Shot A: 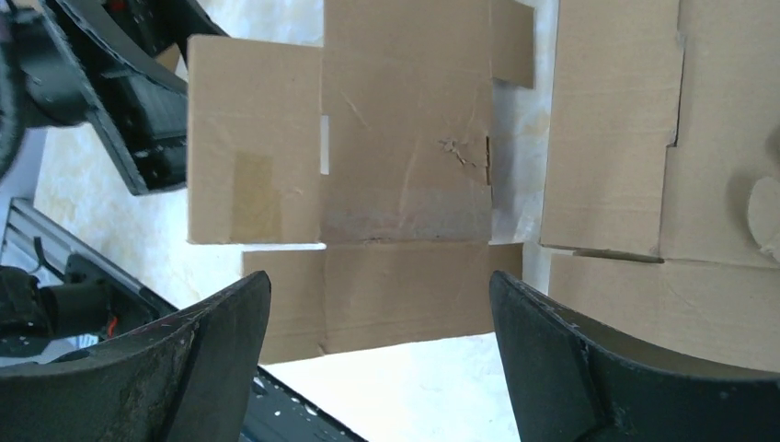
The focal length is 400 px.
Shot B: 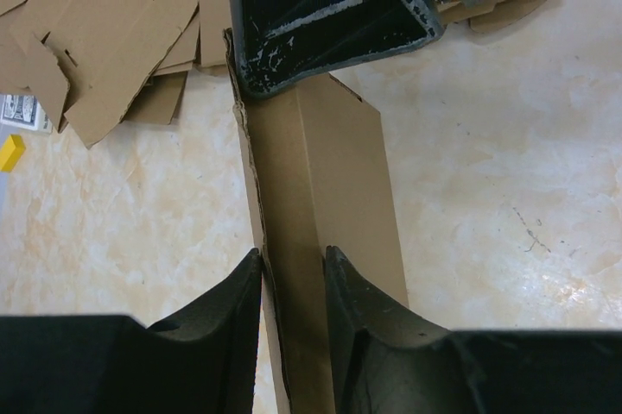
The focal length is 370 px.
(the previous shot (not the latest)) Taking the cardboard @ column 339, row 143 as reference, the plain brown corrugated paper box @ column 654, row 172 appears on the right side in the photo.
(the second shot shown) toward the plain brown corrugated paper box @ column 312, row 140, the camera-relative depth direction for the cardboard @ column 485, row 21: closer
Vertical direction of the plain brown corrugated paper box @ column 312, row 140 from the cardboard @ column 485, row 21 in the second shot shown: down
